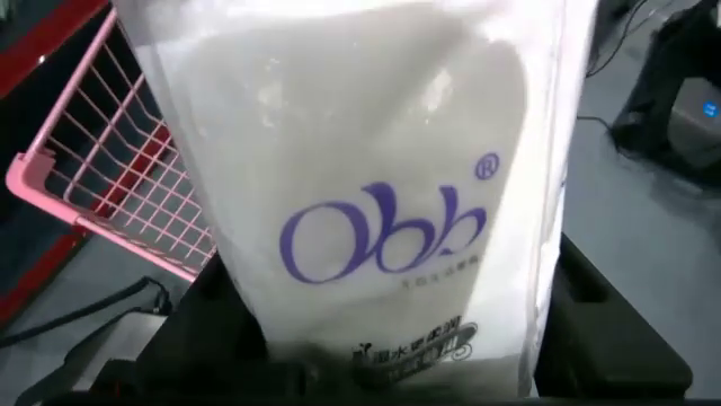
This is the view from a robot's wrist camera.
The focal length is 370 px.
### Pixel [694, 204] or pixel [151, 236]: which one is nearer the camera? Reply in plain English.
When pixel [694, 204] and pixel [151, 236] are compared by distance to the camera, the closer is pixel [151, 236].

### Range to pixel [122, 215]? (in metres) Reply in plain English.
From the viewpoint of this photo, pixel [122, 215] is 1.02 m away.

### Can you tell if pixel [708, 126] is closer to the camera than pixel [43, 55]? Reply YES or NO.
NO

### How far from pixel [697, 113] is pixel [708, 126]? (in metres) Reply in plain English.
The distance separating pixel [708, 126] and pixel [697, 113] is roughly 0.05 m.

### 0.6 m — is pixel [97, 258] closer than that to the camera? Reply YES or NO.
NO

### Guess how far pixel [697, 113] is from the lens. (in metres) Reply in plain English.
Pixel [697, 113] sits 1.04 m from the camera.

